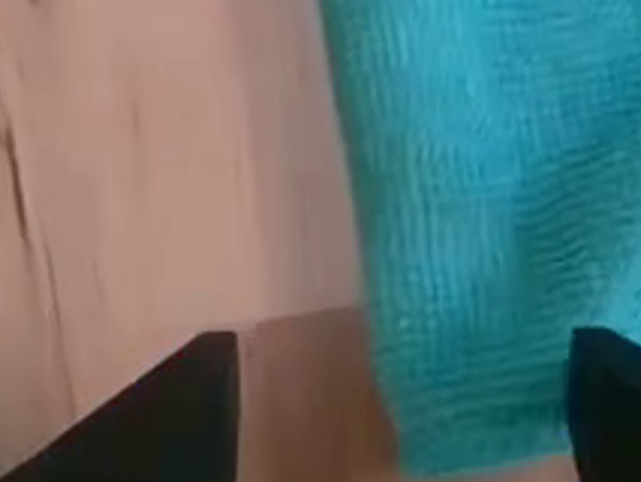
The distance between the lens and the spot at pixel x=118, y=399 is 8.7 centimeters.
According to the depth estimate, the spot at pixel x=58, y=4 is 14.8 centimeters from the camera.
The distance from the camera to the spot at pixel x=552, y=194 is 12.6 centimeters.
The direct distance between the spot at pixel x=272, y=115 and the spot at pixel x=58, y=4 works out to 3.9 centimeters.
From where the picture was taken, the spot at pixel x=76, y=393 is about 13.9 centimeters away.
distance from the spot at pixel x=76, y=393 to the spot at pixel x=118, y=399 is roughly 5.6 centimeters
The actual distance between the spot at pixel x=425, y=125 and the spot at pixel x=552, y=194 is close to 1.9 centimeters.
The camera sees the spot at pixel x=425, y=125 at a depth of 12.8 centimeters.
